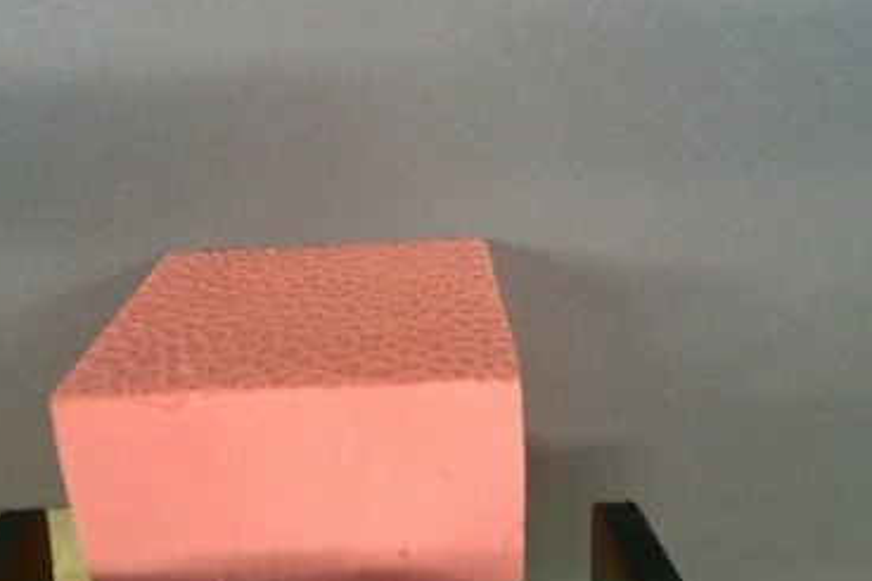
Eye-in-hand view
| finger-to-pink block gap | 2.0 inches |
